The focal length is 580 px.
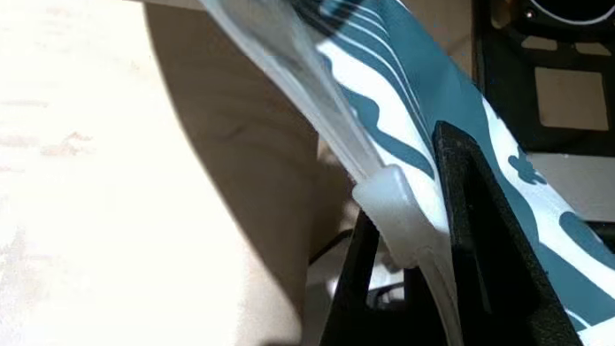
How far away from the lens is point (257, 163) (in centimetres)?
29.4

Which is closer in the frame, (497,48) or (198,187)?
(198,187)

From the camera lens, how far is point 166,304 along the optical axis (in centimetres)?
26.7

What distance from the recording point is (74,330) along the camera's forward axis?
26.0 centimetres

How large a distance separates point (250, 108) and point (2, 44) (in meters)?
0.12

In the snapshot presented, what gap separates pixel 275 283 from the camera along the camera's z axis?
0.28m

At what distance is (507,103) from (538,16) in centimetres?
8.0

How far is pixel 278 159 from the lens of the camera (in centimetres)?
29.6

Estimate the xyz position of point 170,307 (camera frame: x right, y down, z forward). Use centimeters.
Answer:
(-5.9, 5.9, 26.6)

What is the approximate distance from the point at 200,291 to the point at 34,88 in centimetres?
12.8

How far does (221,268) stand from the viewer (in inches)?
10.80

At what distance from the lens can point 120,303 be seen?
26.5 cm

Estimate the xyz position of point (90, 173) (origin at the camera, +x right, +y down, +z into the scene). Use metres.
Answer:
(-0.099, 0.000, 0.283)

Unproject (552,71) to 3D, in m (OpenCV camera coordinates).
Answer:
(0.200, -0.083, 0.446)

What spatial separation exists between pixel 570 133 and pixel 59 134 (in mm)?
346

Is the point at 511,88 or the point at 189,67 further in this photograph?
the point at 511,88

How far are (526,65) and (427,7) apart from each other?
836 millimetres

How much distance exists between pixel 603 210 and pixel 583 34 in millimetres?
152

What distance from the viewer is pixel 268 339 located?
0.874 feet

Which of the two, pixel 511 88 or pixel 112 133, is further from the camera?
pixel 511 88

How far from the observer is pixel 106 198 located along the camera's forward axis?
0.28 metres
